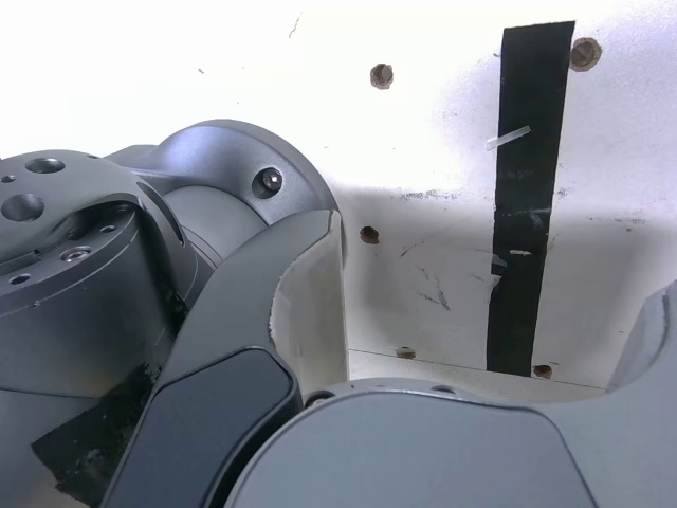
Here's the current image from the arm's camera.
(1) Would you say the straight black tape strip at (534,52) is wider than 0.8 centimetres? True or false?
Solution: True.
